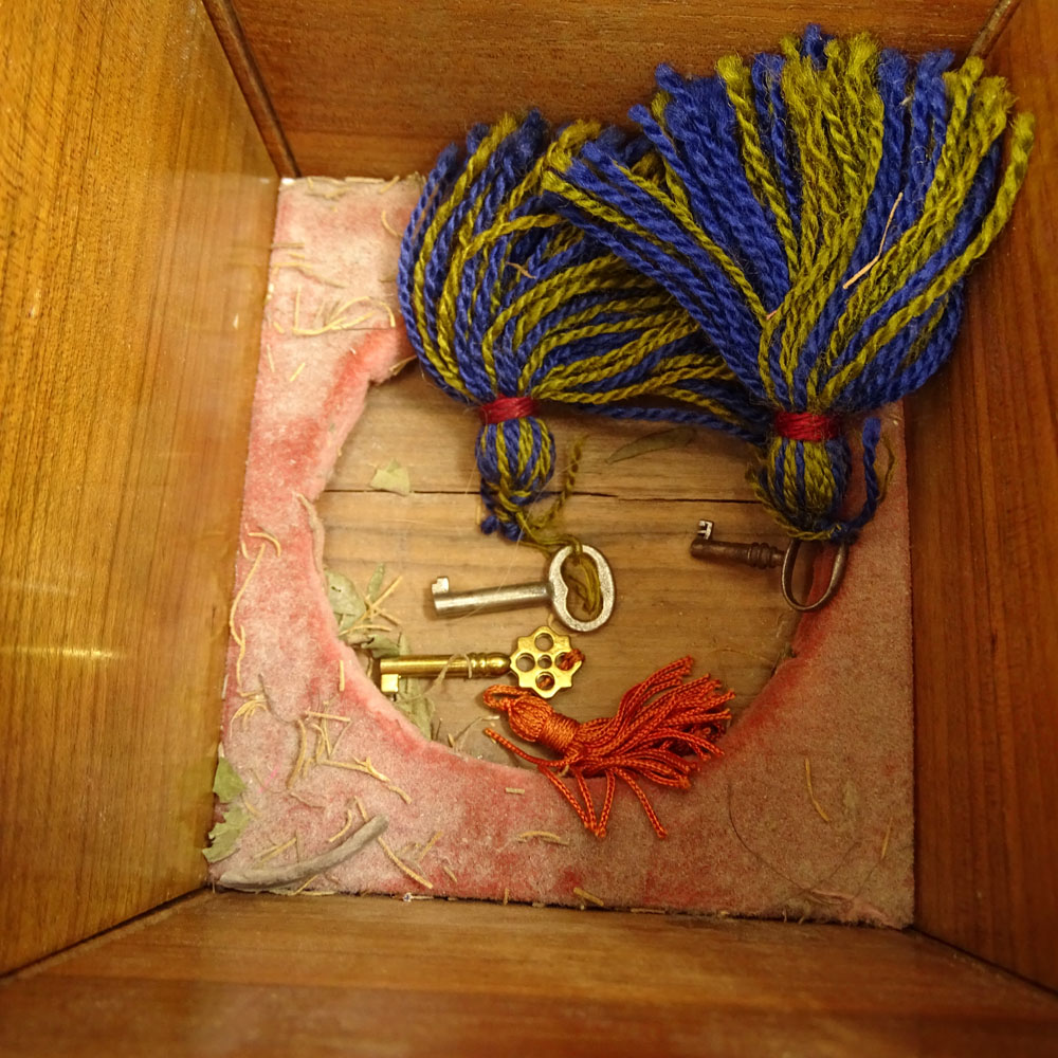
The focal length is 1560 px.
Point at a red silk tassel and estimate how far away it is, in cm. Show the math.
Pixel: (621, 739)
Endpoints: (492, 739), (725, 724)
Size in pixels = √((725 - 492)² + (739 - 724)²) = 233 px
Real size ≈ 5.1 cm
Depth = focal length · real size / size in pixels = 1560 · 5.1 / 233 = 34.1 cm
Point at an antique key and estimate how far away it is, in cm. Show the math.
Pixel: (525, 662)
Endpoints: (379, 671), (582, 658)
Size in pixels = √((582 - 379)² + (671 - 658)²) = 203 px
Real size ≈ 4.6 cm
Depth = focal length · real size / size in pixels = 1560 · 4.6 / 203 = 35.3 cm
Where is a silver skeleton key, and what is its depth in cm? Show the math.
Pixel: (532, 595)
Endpoints: (435, 601), (613, 588)
Size in pixels = √((613 - 435)² + (601 - 588)²) = 178 px
Real size ≈ 4.1 cm
Depth = focal length · real size / size in pixels = 1560 · 4.1 / 178 = 35.9 cm
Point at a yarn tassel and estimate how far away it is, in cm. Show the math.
Pixel: (812, 239)
Endpoints: (812, 28), (812, 535)
Size in pixels = 535 - 28 = 507 px
Real size ≈ 10.4 cm
Depth = focal length · real size / size in pixels = 1560 · 10.4 / 507 = 32.0 cm
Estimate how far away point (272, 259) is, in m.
0.370
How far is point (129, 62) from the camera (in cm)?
29.8
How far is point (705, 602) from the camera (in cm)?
35.9
